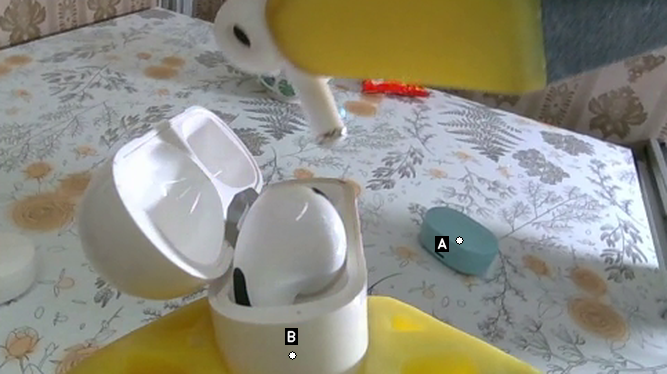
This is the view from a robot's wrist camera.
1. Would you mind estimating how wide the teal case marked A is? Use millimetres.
58 mm.
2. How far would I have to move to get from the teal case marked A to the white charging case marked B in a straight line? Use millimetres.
356 mm.
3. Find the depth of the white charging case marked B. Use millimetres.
64 mm.
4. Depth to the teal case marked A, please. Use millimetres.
395 mm.
